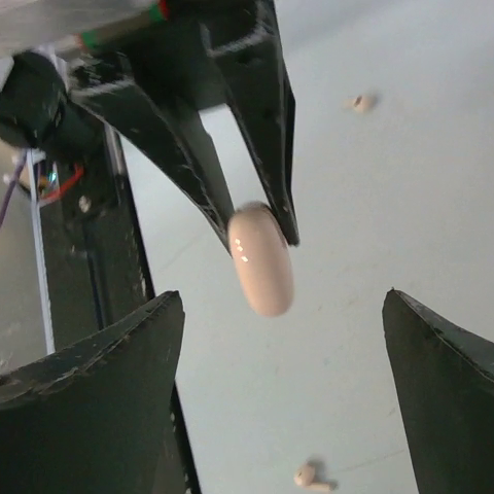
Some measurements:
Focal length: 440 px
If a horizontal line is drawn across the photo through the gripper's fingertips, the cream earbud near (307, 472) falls below it.
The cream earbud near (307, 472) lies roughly 27.9 cm from the fingertips.
